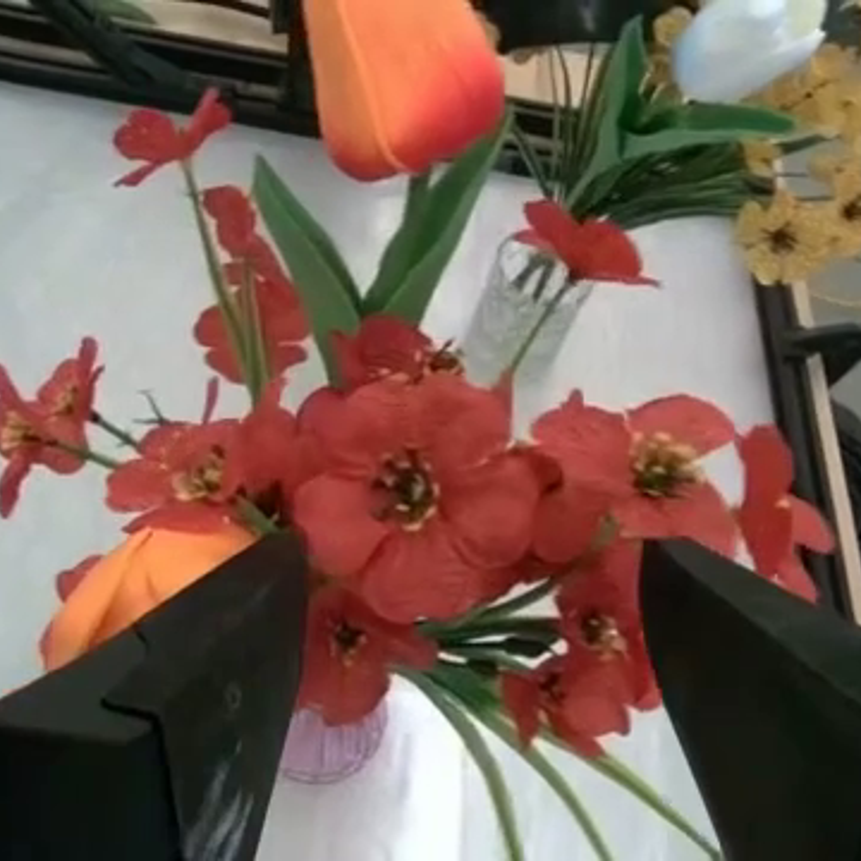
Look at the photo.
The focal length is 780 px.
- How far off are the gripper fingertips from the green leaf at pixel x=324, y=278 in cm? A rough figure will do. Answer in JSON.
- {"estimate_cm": 9}
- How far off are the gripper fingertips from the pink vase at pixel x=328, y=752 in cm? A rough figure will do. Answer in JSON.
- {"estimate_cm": 31}
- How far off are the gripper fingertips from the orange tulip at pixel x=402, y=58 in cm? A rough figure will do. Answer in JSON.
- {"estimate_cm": 9}
